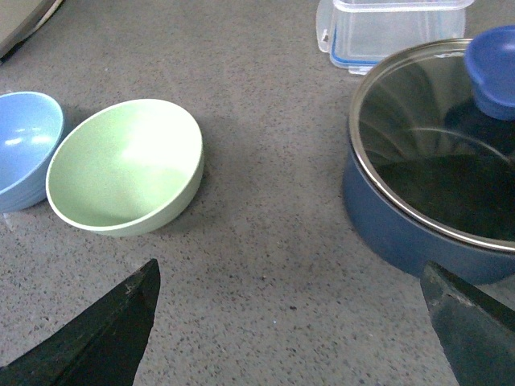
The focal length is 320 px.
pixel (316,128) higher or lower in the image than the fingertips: higher
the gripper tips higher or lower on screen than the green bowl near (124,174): lower
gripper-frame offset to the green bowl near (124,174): left by 14.7 centimeters / down by 7.6 centimeters / forward by 22.2 centimeters
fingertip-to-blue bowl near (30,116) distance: 37.2 centimeters
